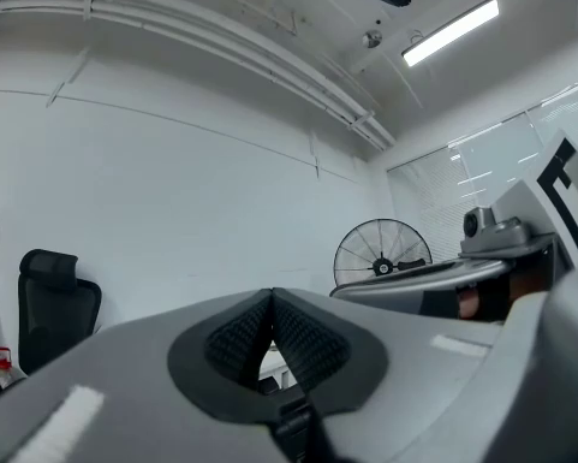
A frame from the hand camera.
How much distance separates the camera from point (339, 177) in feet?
7.3ft
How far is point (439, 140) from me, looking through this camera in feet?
6.6ft
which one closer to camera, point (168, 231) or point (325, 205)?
point (168, 231)
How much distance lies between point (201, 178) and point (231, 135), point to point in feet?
1.6ft
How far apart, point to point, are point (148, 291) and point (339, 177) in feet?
7.4ft
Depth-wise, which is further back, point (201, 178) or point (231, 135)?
point (231, 135)
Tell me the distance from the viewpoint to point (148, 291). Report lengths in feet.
2.8ft
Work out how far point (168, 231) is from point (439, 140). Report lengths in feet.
11.1ft
